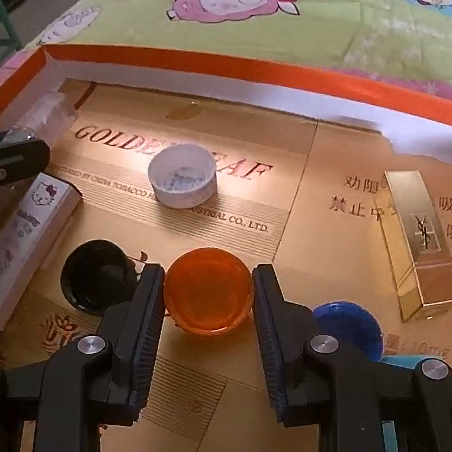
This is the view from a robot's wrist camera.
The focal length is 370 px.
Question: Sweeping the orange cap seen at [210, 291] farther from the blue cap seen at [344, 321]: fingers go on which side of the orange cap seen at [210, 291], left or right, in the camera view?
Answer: Right

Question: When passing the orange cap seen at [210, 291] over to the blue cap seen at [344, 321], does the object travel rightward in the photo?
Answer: Yes

